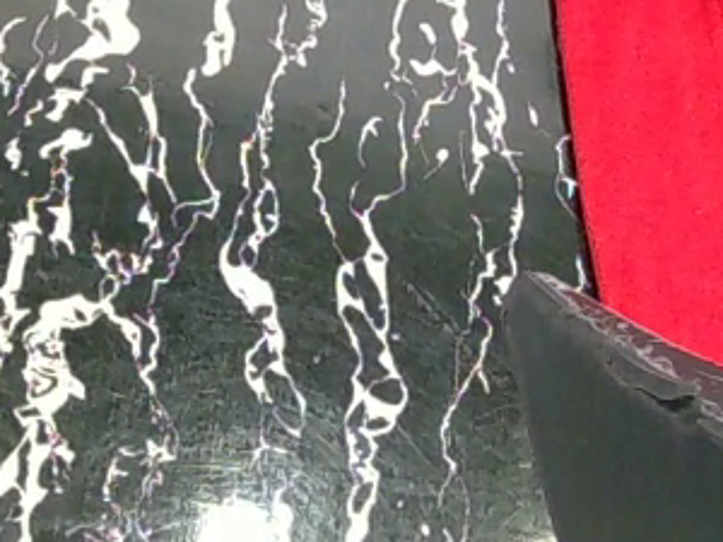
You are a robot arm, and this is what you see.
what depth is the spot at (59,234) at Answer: ~39.6 cm
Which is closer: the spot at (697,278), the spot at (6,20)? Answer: the spot at (6,20)
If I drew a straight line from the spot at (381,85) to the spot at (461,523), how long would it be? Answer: ~20.9 cm
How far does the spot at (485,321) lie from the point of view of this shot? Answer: ~45.5 cm
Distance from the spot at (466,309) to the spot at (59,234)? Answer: ~19.1 cm
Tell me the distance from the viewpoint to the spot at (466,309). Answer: ~45.3 cm
